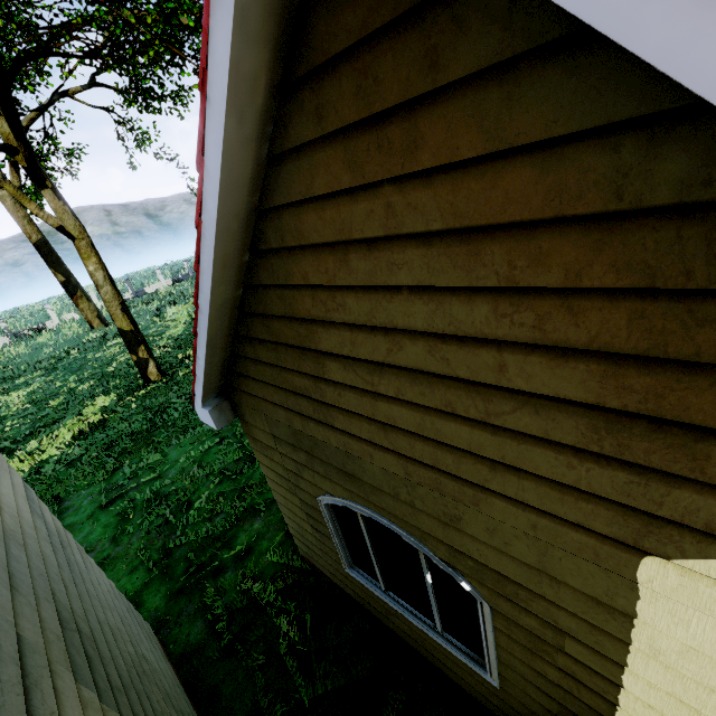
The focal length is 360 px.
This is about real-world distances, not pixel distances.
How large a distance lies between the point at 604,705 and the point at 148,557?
24.3 feet

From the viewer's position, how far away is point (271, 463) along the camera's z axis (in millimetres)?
4578

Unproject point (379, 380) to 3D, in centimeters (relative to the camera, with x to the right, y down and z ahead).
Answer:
(14, 15, 233)

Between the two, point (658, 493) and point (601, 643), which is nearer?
point (658, 493)

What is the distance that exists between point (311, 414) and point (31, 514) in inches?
114

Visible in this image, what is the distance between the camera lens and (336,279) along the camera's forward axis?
84.3 inches

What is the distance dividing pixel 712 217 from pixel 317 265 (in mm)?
1738

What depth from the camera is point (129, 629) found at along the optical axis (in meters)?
3.92

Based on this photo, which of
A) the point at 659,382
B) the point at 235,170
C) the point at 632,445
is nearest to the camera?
the point at 659,382

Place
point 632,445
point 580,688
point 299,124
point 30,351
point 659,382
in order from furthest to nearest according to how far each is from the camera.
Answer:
point 30,351 > point 580,688 > point 299,124 > point 632,445 > point 659,382

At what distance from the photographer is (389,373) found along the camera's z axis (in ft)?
7.34

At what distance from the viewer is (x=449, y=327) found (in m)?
1.76

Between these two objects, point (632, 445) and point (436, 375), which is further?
point (436, 375)

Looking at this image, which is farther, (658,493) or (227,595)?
(227,595)

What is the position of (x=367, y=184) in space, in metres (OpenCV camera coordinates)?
(0.05, -0.83, 1.70)

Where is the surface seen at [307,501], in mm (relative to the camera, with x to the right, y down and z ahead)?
(-617, 1741, 4336)

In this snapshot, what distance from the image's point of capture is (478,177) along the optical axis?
4.46 ft

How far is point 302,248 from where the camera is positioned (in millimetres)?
2232

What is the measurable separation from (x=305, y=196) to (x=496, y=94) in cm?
108

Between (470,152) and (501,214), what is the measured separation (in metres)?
0.25

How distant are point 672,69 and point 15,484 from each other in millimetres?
5270

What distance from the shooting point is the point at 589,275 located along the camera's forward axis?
4.15 ft

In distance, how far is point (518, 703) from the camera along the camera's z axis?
3.18m
